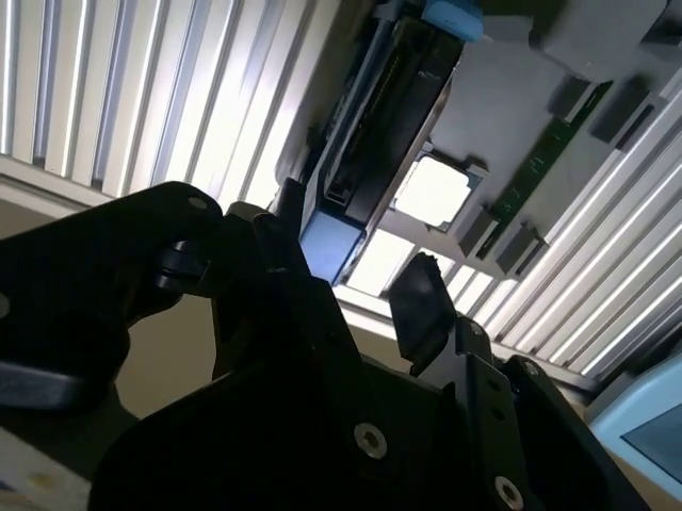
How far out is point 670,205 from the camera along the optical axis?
31.0cm

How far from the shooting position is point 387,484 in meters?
0.06

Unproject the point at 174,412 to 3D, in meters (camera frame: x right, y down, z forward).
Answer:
(-0.025, 0.025, 0.065)

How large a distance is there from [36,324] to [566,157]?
0.31 meters

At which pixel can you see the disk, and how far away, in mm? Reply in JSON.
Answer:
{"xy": [368, 139], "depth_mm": 135}

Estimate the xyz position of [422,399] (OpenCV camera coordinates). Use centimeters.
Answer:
(1.8, 3.1, 9.0)

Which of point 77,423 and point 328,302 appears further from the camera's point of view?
point 328,302

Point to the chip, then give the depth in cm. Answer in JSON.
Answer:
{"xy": [436, 191], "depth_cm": 28.3}

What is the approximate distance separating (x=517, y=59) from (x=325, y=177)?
0.18m

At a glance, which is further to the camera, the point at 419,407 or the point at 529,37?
the point at 529,37

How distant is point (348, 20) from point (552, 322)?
295mm

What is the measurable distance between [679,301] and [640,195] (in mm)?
121

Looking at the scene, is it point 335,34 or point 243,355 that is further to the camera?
point 335,34

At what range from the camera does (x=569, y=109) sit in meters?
0.25

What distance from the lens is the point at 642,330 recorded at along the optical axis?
375mm

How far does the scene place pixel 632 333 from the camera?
14.84 inches

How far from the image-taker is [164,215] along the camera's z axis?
0.308 feet

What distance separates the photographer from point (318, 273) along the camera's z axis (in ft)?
0.52

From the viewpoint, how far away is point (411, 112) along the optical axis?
130mm
